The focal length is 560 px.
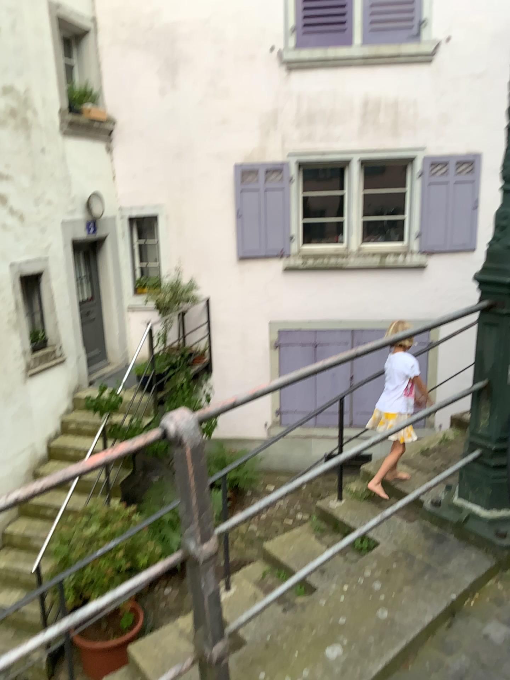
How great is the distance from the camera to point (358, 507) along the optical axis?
4.29 metres

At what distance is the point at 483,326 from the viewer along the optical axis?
7.00 ft

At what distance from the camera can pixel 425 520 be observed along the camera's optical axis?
2396 millimetres

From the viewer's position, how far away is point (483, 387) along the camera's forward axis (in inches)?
86.1

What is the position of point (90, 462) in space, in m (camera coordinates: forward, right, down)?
(1.26, -0.37, 0.28)

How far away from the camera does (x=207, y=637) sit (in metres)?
1.43

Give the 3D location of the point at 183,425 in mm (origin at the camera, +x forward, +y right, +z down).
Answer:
(1266, -163, 195)

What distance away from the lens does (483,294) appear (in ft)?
6.92

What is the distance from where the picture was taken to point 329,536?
13.3 feet

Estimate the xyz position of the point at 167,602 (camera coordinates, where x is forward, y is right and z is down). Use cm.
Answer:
(388, -61, 183)

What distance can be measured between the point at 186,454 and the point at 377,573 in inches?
48.6

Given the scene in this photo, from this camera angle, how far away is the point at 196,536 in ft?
4.40

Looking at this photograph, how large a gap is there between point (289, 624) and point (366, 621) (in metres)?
0.26

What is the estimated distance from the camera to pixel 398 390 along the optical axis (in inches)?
163

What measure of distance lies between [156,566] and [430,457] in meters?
3.53
